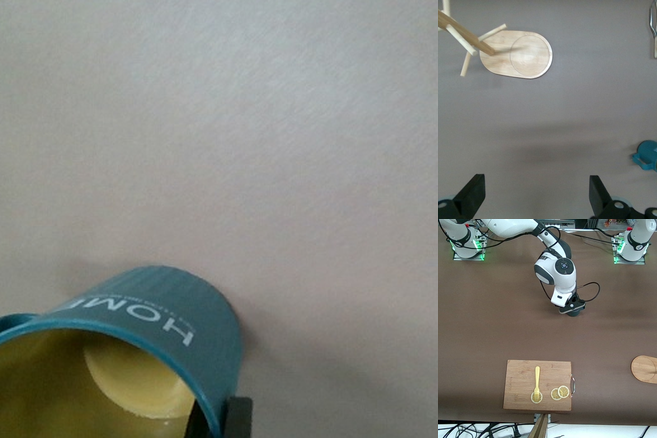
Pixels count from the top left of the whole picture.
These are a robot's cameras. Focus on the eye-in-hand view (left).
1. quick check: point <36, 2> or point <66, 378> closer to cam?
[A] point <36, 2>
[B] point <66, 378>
B
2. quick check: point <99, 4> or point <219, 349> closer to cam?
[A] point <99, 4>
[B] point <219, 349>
B
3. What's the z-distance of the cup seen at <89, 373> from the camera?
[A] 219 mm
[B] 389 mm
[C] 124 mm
A
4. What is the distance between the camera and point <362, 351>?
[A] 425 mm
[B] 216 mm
B
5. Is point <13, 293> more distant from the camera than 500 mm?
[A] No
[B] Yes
A
